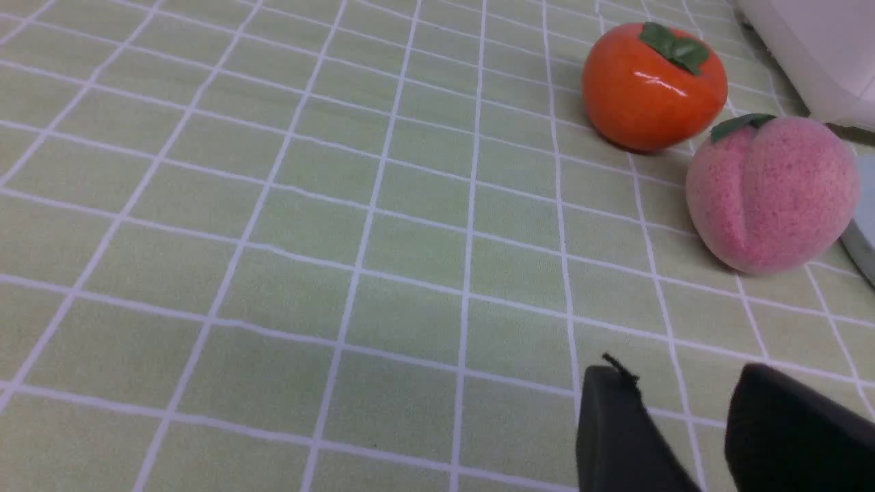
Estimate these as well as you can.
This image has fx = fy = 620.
[INFO] the persimmon located at (654, 74) camera distance: 0.34m
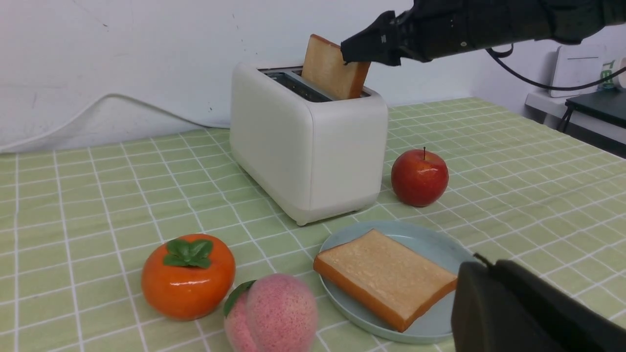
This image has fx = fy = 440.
[INFO] the persimmon located at (188, 274) camera distance: 0.39m
